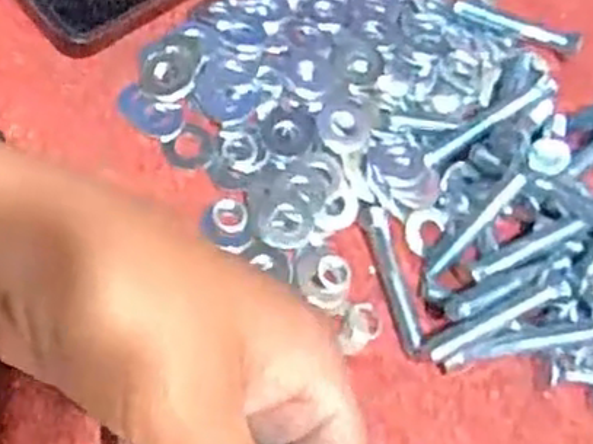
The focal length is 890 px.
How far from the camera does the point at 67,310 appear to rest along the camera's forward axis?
209 millimetres

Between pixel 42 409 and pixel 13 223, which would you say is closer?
pixel 13 223

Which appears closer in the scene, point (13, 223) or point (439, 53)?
point (13, 223)

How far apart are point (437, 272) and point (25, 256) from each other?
0.189 meters

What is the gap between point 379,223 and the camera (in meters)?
0.357

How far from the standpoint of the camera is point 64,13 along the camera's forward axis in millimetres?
361

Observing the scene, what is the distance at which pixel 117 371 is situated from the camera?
21.2cm

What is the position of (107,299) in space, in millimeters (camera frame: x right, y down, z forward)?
(-46, 18, 210)

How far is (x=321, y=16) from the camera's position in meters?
0.398

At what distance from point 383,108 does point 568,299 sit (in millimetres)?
100

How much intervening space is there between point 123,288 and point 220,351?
0.029m

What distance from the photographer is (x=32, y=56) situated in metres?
0.357

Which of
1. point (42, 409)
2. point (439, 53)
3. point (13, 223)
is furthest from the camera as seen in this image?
point (439, 53)

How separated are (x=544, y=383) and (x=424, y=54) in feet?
0.465

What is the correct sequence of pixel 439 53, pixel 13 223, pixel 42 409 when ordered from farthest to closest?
pixel 439 53 → pixel 42 409 → pixel 13 223

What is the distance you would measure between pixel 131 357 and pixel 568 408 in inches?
7.65

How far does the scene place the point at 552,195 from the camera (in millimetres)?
365

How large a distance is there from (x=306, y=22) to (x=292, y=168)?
7.7 centimetres

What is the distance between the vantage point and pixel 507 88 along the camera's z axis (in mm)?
406

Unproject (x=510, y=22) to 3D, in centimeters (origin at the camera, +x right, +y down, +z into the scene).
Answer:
(9.2, -9.0, 41.6)

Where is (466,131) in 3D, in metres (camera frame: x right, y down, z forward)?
(0.066, -0.037, 0.376)

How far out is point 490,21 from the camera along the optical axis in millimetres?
415
